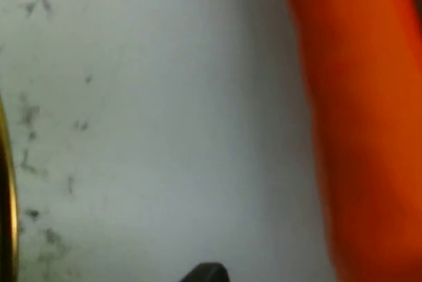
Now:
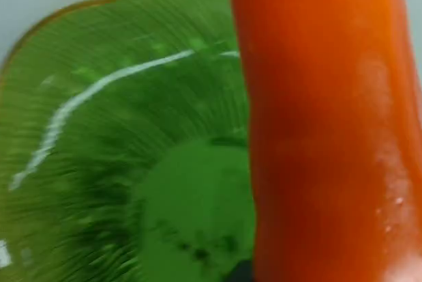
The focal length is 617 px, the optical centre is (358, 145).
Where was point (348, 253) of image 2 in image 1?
moved
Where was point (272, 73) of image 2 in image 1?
moved
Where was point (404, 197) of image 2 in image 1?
moved
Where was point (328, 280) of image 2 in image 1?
moved
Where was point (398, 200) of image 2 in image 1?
moved
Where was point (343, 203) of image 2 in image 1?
moved
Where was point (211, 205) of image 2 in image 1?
out of view
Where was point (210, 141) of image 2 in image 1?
out of view
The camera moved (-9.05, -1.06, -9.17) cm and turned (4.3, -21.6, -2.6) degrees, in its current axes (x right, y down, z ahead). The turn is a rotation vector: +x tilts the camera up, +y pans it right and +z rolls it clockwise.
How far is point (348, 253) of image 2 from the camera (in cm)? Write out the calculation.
Match in image 1: it moved, so can't triangulate
Depth ≈ 9.1 cm
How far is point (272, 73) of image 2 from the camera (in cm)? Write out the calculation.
Match in image 1: it moved, so can't triangulate
Depth ≈ 9.8 cm
